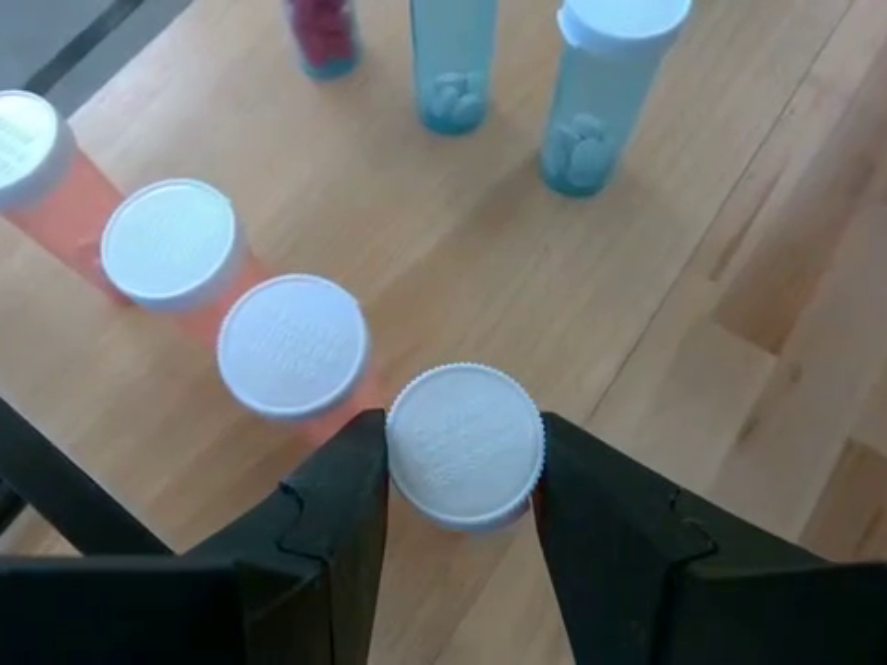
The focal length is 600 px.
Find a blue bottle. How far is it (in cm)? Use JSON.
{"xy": [444, 93], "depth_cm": 17.4}
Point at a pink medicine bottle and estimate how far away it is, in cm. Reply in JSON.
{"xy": [182, 266], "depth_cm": 11.0}
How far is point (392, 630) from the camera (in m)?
0.143
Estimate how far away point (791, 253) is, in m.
0.321
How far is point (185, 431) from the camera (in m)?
0.161
